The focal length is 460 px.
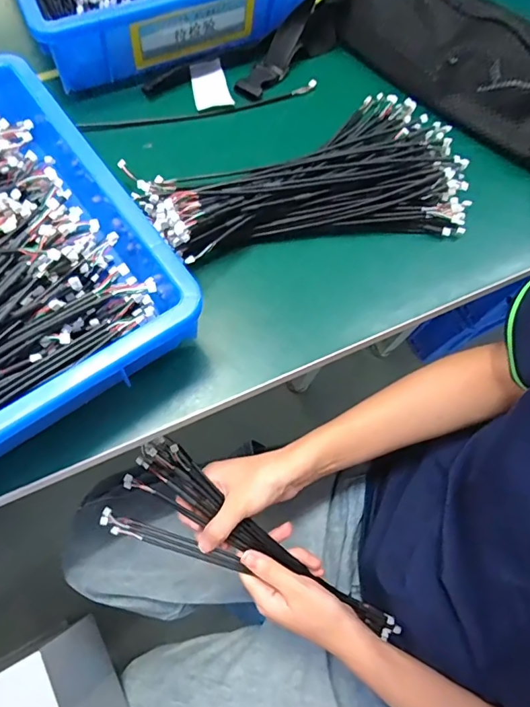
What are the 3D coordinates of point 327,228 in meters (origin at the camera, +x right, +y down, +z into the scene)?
(0.053, -0.110, 0.408)

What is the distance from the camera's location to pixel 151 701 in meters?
0.509

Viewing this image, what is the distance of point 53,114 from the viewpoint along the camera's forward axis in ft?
1.122

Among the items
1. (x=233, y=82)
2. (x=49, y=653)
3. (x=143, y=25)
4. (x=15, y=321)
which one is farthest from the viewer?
(x=233, y=82)

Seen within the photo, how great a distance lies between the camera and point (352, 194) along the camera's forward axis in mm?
409

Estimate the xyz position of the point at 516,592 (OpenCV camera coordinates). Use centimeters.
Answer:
(16.9, 16.3, 32.9)

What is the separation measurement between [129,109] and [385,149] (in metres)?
0.256

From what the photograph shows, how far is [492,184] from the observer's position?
1.440 ft

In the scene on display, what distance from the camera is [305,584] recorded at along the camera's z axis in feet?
1.284

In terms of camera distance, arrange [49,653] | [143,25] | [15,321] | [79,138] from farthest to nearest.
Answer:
[143,25] → [49,653] → [79,138] → [15,321]

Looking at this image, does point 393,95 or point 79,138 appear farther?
point 393,95

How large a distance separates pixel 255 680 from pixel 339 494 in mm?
220

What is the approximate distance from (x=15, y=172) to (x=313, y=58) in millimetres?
336

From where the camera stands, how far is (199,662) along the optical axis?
530 millimetres

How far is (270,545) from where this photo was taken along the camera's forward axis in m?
0.418

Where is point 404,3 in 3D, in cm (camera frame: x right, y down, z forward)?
(13.6, -34.6, 46.5)

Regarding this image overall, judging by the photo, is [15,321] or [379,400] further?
[379,400]

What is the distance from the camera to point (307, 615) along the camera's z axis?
0.384 metres

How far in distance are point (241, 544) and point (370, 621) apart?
0.463 feet

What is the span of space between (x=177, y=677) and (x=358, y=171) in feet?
1.878

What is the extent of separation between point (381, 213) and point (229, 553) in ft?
1.083

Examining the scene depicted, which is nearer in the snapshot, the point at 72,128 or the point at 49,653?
the point at 72,128

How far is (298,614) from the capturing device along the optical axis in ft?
1.262
